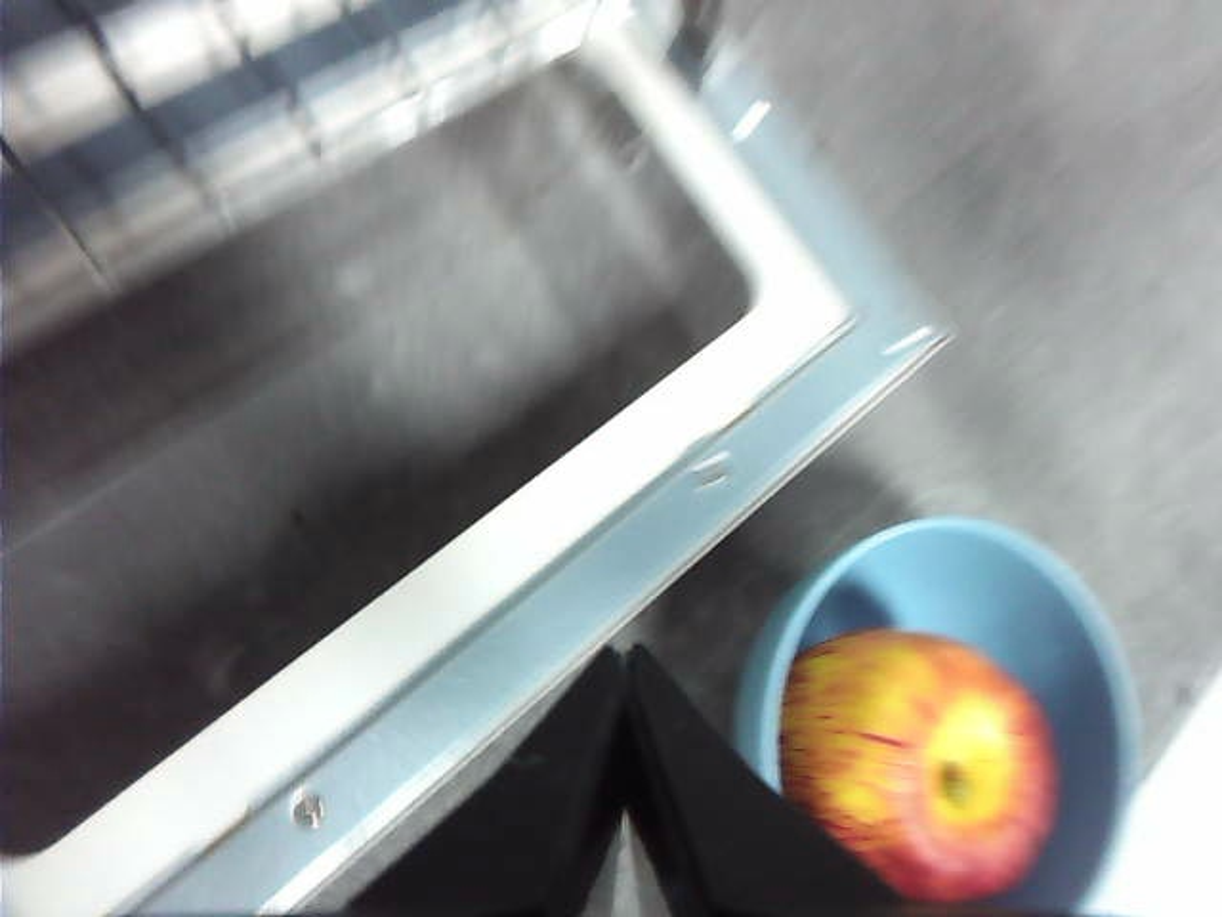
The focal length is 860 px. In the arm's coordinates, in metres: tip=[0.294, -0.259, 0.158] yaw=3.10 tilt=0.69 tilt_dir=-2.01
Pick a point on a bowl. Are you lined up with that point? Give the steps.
Bowl: pixel (993, 575)
Going straight down, the gripper lands at: (513, 682)
Gap right in the picture ≈ 0.145 m
Gap up in the picture ≈ 0.031 m
Picture right, in the arm's axes = (cos(yaw), sin(yaw)) = (cos(3.10), sin(3.10)) = (-0.999, 0.042)
Picture up, in the arm's axes = (-sin(yaw), cos(yaw)) = (-0.042, -0.999)
Move = gap right × picture right + gap up × picture up = 0.145 × (-0.999, 0.042) + 0.031 × (-0.042, -0.999) = (-0.146, -0.025) m
Target = tip + move = (0.294, -0.259) + (-0.146, -0.025) = (0.148, -0.284) m
Length of the move = √((-0.146)² + (-0.025)²) = 0.148 m
Lined up (within 0.02 m)? 0.148 ≥ 0.02, so no
